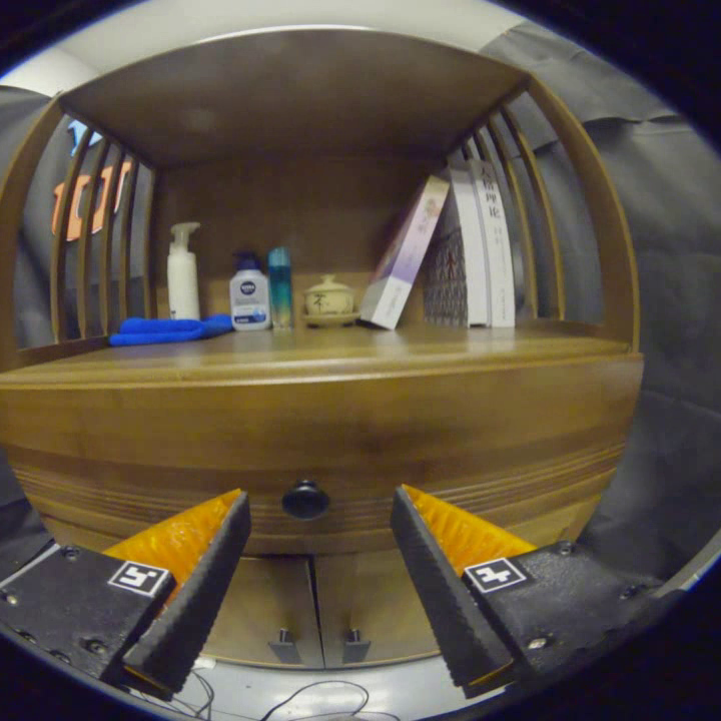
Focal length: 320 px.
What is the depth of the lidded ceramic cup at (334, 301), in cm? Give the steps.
Real size ≈ 7.6 cm
Edge pixels: (304, 301), (358, 301)
Apparent size = 358 - 304 = 54 px
Depth = focal length · real size / apparent size = 320 · 7.6 / 54 = 45.0 cm
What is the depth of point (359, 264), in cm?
50.1
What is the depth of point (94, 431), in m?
0.174
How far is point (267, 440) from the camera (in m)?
0.181
